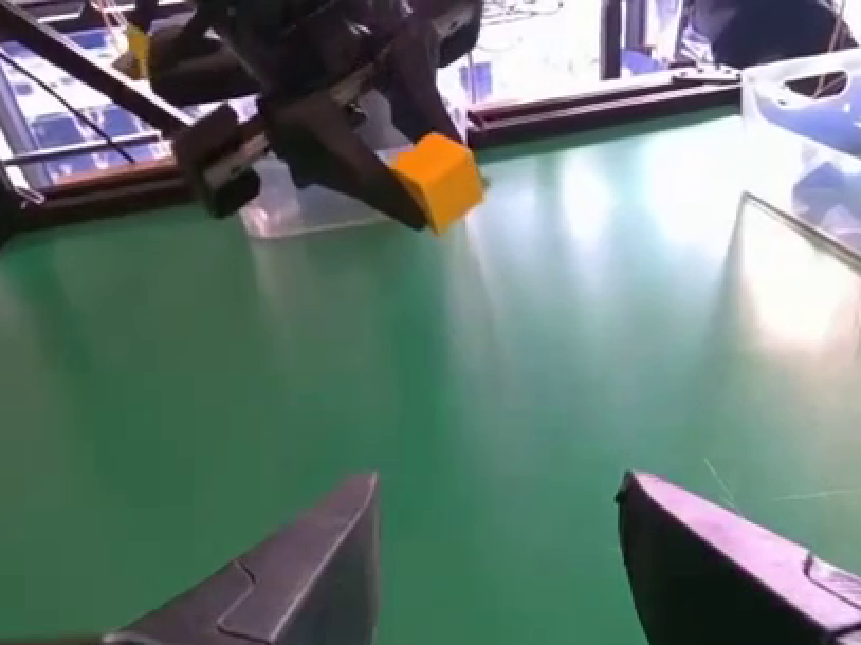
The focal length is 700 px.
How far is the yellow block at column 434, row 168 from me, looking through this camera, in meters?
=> about 0.309 meters
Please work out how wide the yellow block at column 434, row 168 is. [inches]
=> about 1.2 inches
